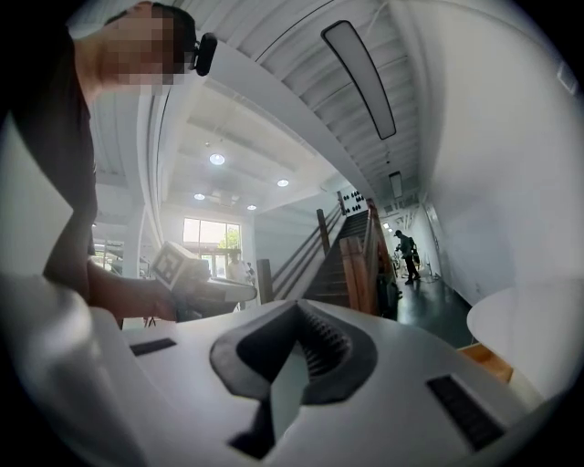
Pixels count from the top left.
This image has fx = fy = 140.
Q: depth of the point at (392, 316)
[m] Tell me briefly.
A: The z-distance from the camera to the point at (392, 316) is 1.843 m.
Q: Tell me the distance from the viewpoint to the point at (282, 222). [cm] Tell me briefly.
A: Seen from the camera, the point at (282, 222) lies at a depth of 278.3 cm.
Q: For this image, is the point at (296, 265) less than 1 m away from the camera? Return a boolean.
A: false
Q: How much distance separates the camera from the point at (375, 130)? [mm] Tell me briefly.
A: The camera is separated from the point at (375, 130) by 1429 mm.
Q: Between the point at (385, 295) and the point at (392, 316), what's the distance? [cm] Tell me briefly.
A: A string stretched from the point at (385, 295) to the point at (392, 316) would measure 45.9 cm.
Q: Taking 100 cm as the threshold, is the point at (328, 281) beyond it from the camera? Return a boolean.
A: true
